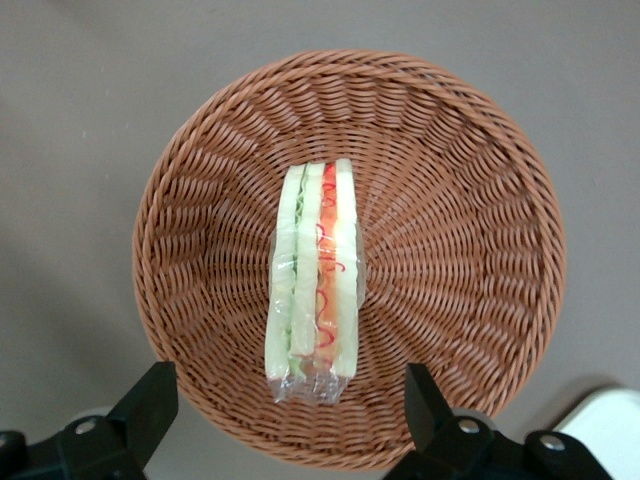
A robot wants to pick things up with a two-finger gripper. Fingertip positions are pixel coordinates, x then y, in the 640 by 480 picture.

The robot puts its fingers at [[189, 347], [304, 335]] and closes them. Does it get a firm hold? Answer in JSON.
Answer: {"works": false, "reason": "finger_hits_object"}

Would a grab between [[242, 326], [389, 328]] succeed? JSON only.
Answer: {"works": true}

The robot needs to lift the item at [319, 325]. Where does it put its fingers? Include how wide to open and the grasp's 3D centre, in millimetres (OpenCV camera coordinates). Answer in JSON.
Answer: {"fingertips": [[236, 326], [394, 312]], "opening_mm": 89, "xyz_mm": [-5, 42, 218]}

